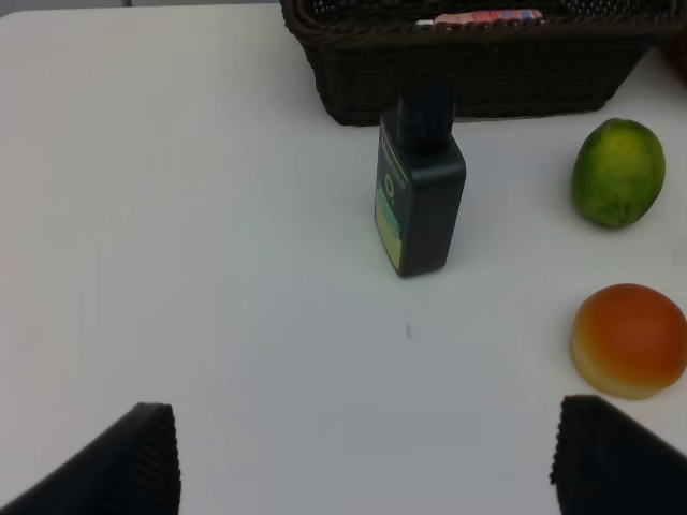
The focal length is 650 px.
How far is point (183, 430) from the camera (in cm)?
37.1
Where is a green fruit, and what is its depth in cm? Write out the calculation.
Location: (617, 172)
Opposite edges: (601, 225), (636, 121)
Span in pixels = sqrt((636 - 601)^2 + (225 - 121)^2) = 110 px
Physical span: about 7.3 cm
Distance from the camera = focal length * physical span / span in pixels = 650 * 7.3 / 110 = 43.1 cm
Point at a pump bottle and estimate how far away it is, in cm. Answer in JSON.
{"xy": [421, 192], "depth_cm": 35.6}
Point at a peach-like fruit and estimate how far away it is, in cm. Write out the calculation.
Location: (628, 340)
Opposite edges: (628, 284), (628, 398)
Span in pixels = 398 - 284 = 114 px
Physical span: about 6.4 cm
Distance from the camera = focal length * physical span / span in pixels = 650 * 6.4 / 114 = 36.5 cm
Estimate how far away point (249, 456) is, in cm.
36.2
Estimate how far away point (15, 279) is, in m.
0.430
